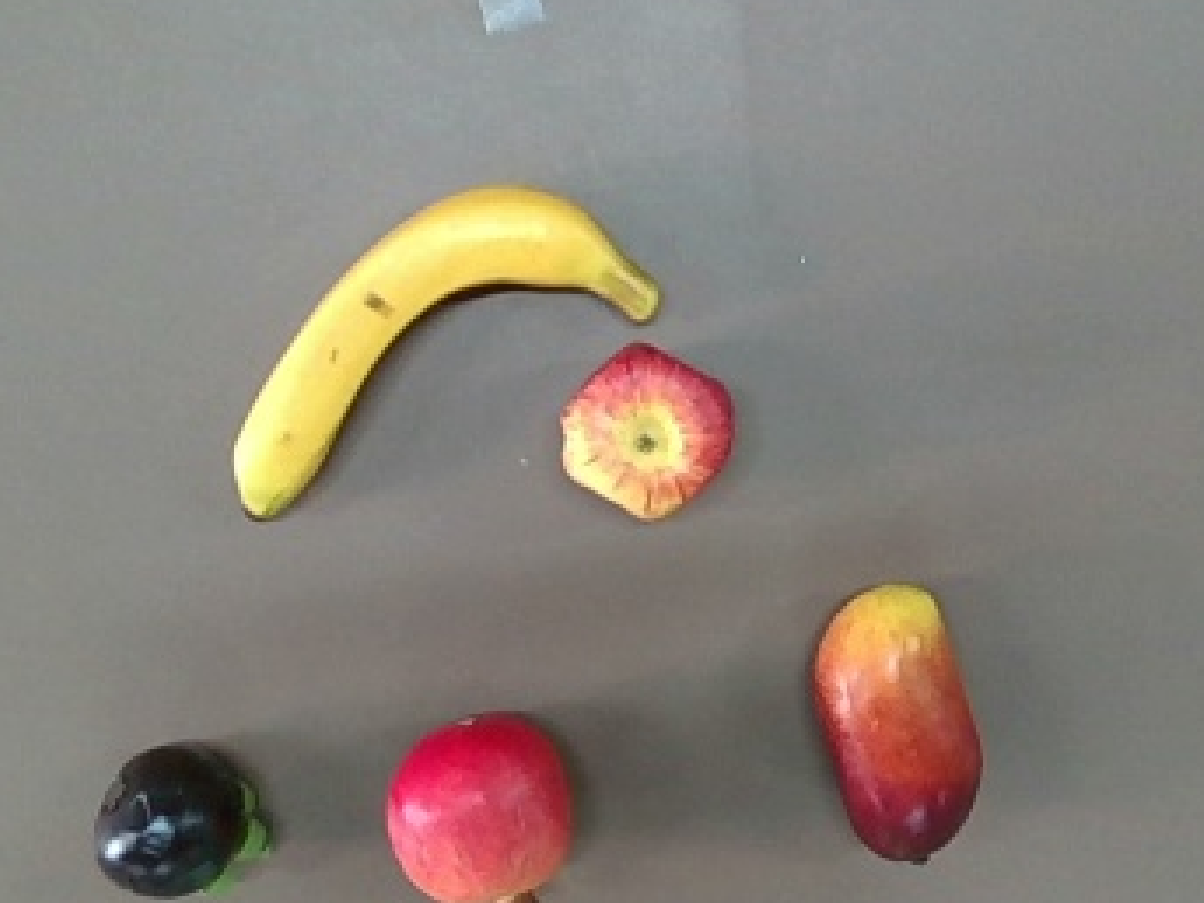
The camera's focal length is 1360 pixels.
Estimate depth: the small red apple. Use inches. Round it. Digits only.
20

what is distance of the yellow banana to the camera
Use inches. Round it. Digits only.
21

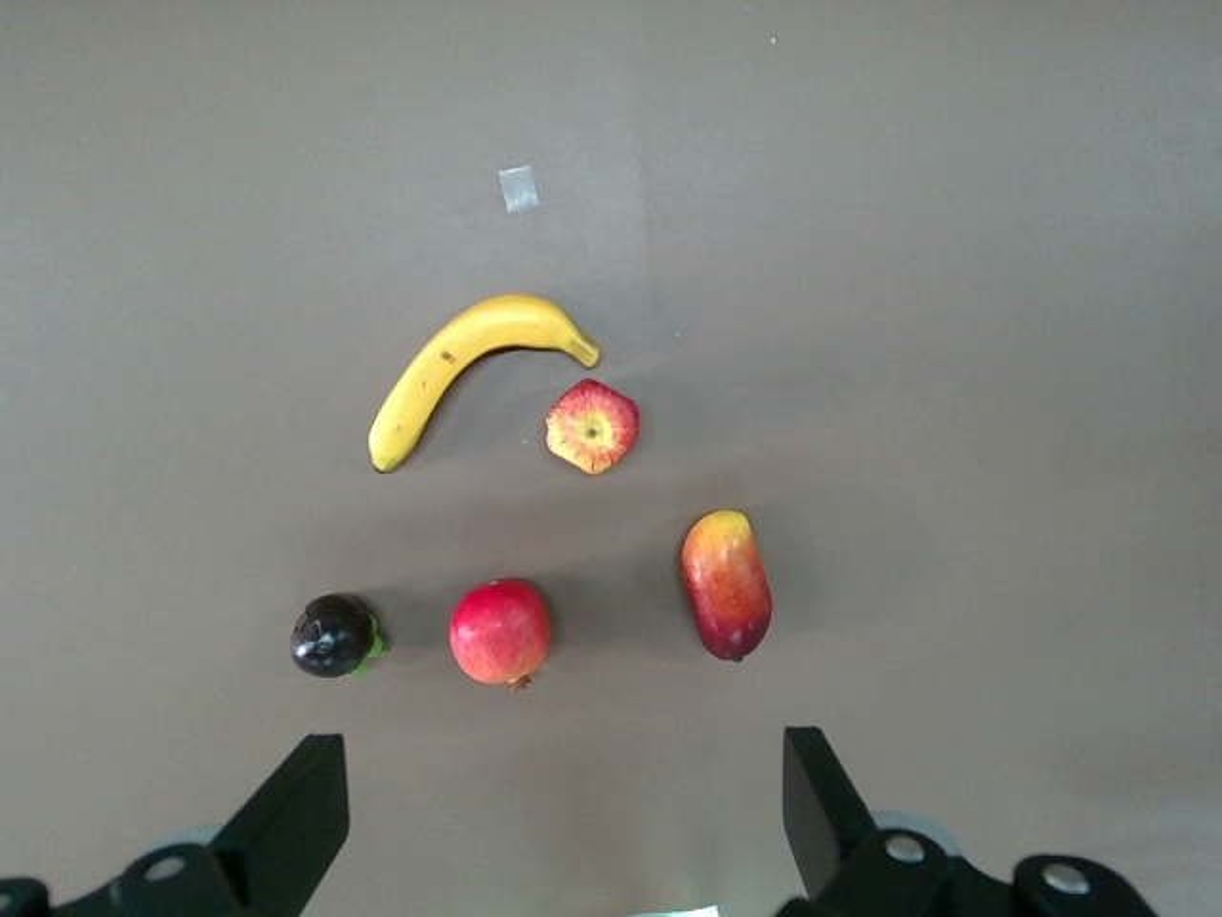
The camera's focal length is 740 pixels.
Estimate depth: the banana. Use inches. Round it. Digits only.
21

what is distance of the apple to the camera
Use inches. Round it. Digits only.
21

